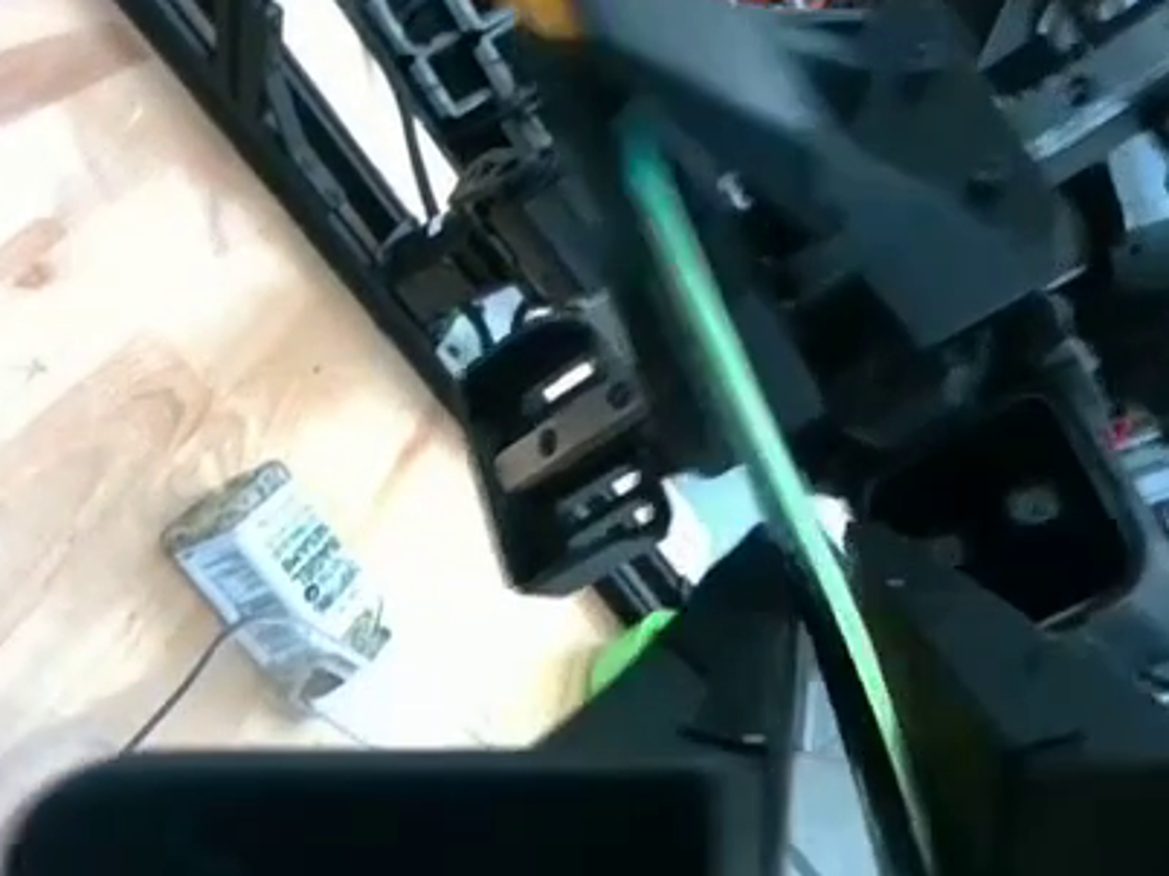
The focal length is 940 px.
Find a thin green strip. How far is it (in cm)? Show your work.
Location: (744, 410)
Edges: (622, 128), (927, 831)
Apparent span = sqrt((927 - 622)^2 + (831 - 128)^2) = 766 px
True span: about 8.5 cm
Depth = focal length * true span / apparent span = 940 * 8.5 / 766 = 10.4 cm
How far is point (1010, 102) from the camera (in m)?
0.165
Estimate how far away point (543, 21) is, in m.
0.106
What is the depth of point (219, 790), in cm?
3.4
